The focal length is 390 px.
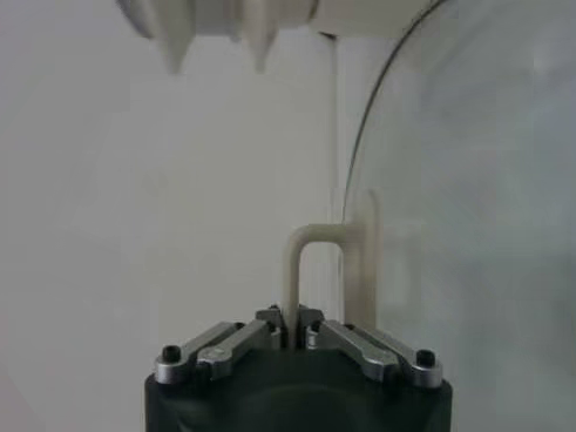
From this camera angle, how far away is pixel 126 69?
60.3cm

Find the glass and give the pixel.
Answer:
(506, 222)

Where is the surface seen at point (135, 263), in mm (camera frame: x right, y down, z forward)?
(-232, 72, 577)

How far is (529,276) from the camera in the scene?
0.22 m

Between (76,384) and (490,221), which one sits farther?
(76,384)

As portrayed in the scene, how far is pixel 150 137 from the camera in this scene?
1.962 feet

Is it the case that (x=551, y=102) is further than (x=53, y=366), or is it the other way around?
(x=53, y=366)

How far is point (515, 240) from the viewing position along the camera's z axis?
23.4cm

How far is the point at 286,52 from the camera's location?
0.61m

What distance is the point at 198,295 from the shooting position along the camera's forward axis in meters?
0.58

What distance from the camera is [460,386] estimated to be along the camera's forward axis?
28.9cm

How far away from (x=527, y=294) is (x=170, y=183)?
497 mm

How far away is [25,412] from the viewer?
54.1 cm

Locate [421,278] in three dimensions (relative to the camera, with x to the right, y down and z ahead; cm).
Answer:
(12.0, 5.7, 35.3)

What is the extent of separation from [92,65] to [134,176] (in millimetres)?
193

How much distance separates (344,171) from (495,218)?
36.9 centimetres

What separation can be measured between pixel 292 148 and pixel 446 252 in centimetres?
35.4

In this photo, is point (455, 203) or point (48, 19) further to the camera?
point (48, 19)
